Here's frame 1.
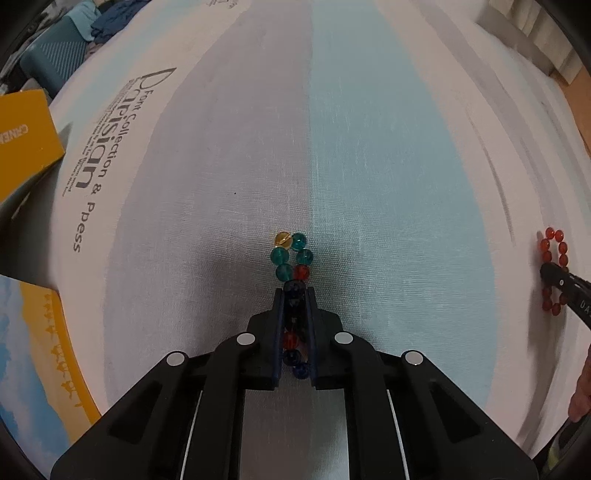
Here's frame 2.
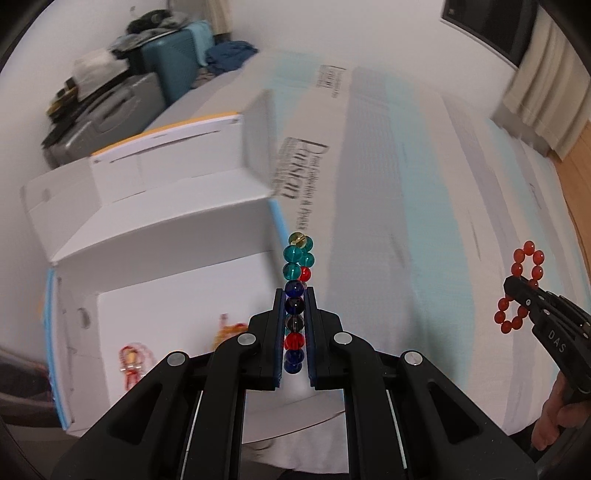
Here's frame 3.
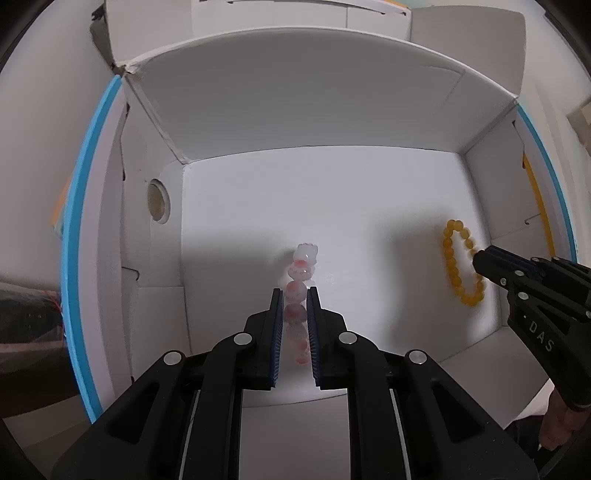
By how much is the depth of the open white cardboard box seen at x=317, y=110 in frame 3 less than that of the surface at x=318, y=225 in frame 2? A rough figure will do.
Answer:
22 centimetres
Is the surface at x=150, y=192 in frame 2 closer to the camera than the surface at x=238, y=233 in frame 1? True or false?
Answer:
false
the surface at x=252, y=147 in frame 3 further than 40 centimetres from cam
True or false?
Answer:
false
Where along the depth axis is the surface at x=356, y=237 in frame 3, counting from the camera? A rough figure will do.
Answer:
18 centimetres
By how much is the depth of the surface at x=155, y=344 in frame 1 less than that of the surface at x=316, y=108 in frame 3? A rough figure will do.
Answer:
4 centimetres
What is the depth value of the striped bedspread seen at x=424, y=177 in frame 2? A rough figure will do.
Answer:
48 centimetres
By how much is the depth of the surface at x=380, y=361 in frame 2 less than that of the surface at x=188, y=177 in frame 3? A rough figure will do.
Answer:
12 centimetres
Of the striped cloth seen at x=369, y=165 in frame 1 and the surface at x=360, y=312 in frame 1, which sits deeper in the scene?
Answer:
the striped cloth seen at x=369, y=165 in frame 1
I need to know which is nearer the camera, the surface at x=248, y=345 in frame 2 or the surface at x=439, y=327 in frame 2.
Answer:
the surface at x=248, y=345 in frame 2
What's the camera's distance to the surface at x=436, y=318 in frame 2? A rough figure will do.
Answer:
31 centimetres
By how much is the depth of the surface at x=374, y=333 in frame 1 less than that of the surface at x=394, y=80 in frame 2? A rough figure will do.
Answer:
63 centimetres
